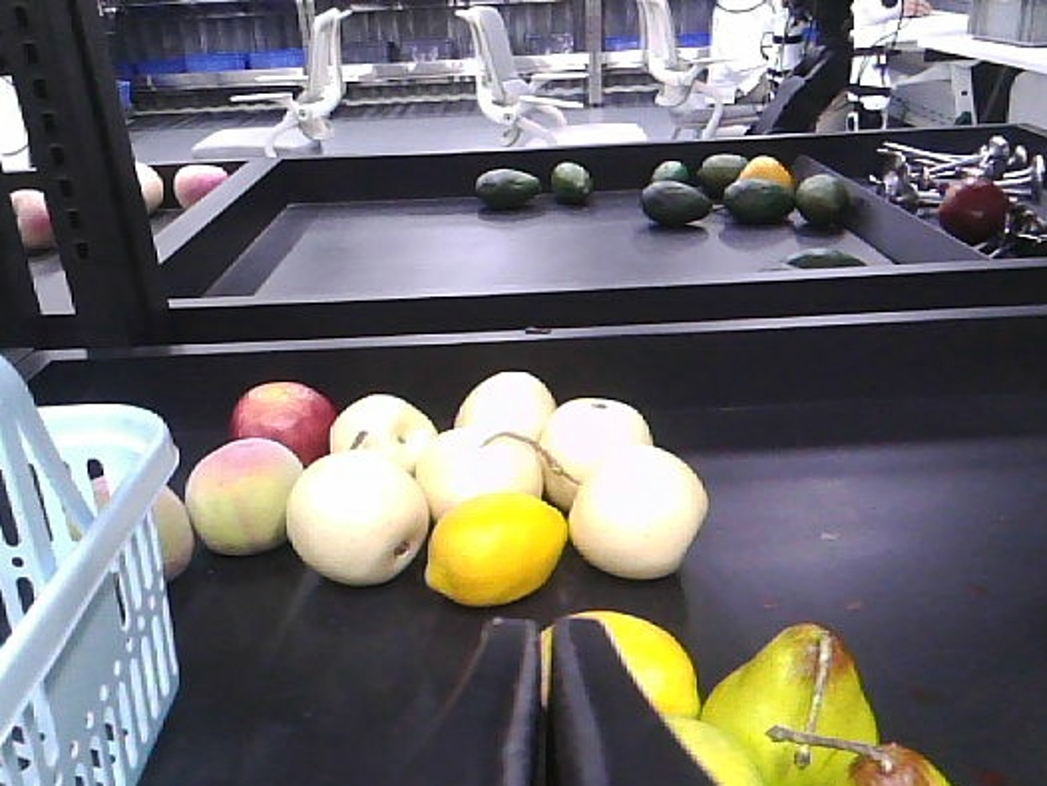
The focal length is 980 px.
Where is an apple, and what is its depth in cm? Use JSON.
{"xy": [357, 518], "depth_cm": 58.5}
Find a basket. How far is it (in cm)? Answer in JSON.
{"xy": [38, 637], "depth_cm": 33.1}
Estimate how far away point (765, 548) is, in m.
0.64
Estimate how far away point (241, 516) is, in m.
0.63
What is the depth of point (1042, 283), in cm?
90.3
